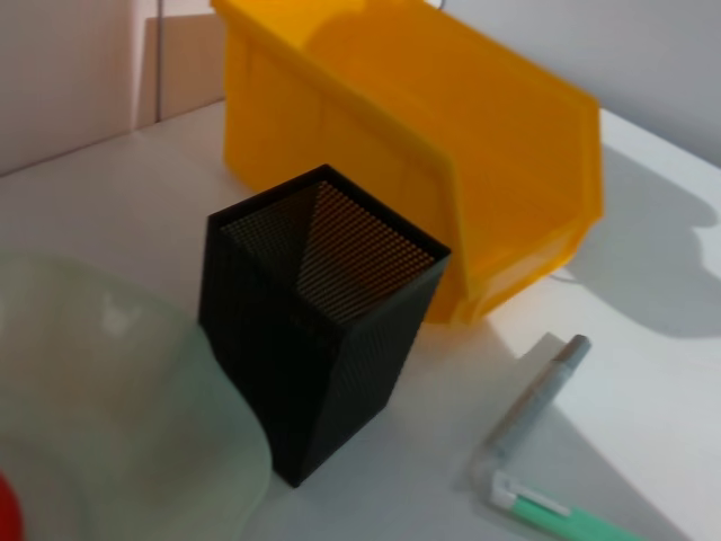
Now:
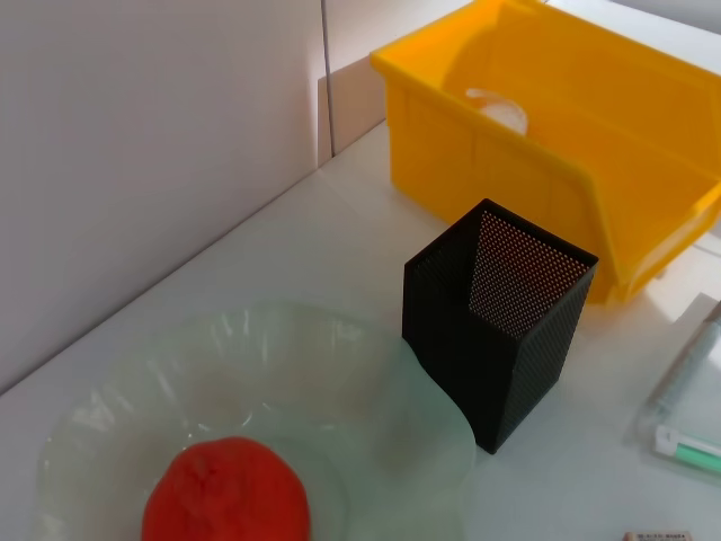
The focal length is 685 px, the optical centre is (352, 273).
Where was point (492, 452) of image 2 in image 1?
[295, 485]
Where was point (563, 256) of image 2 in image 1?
[411, 246]
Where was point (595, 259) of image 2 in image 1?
[447, 251]
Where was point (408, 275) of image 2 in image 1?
[212, 233]
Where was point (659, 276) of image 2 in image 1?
[508, 306]
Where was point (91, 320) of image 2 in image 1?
out of view
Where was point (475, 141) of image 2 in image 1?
[326, 109]
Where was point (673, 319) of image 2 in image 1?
[518, 355]
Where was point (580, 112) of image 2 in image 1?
[443, 118]
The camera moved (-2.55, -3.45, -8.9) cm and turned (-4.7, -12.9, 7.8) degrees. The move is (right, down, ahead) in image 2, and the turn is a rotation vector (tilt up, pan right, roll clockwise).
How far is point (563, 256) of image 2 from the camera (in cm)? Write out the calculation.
In image 1: (411, 246)
Lens distortion: small
Without the rotation = (411, 246) rotated by (4.7, 12.9, -7.8) degrees = (564, 168)
Disparity in y = 168 - 256 = -88 px
Pixels from centre = 168 - 273 = -105 px
Depth = (focal length * move down - pixels from centre * move ahead) / disparity = (685 * (-3.45) - (-105) * (-8.9)) / (-88) = (-2363.25 - 934.5) / (-88) = -3297.75 / (-88) = 37.5 cm
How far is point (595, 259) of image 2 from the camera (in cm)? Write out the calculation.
In image 1: (447, 251)
Lens distortion: small
Without the rotation = (447, 251) rotated by (4.7, 12.9, -7.8) degrees = (605, 167)
Disparity in y = 167 - 259 = -92 px
Pixels from centre = 167 - 273 = -106 px
Depth = (focal length * move down - pixels from centre * move ahead) / disparity = (685 * (-3.45) - (-106) * (-8.9)) / (-92) = (-2363.25 - 943.4) / (-92) = -3306.65 / (-92) = 35.9 cm
